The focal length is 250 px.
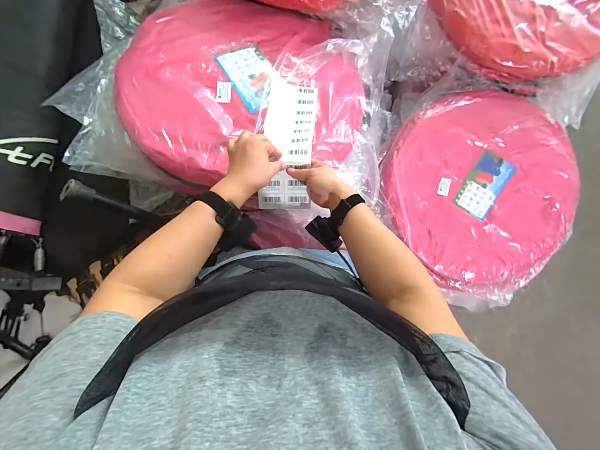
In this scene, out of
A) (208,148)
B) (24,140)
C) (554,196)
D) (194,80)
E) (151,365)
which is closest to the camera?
(151,365)

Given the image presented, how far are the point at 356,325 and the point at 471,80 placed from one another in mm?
812

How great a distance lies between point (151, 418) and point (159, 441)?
1.5cm

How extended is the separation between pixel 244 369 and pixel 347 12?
77.8cm

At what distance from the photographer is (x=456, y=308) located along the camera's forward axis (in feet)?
4.96

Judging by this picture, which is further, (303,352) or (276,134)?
(276,134)

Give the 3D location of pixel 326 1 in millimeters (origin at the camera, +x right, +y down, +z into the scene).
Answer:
(62, -525, 592)

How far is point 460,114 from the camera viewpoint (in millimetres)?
718

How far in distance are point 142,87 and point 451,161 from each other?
785 millimetres

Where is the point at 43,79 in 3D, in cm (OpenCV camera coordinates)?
(-63.7, -36.0, 62.5)

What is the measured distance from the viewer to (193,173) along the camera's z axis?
48.0 cm

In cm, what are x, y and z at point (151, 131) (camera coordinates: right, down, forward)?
(-28.7, -18.1, 48.8)

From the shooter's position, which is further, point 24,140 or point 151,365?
point 24,140

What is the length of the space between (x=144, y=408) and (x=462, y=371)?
0.806 ft

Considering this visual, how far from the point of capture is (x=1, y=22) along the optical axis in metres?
0.56

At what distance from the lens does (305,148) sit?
1.545 ft

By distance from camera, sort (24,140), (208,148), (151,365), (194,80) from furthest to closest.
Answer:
(24,140) > (194,80) > (208,148) > (151,365)

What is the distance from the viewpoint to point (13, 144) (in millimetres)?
615

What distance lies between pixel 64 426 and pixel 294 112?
547 millimetres

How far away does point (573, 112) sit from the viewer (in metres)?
0.76

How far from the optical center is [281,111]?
1.780 ft

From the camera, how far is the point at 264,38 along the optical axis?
61.7 cm

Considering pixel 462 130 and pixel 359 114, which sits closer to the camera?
pixel 359 114
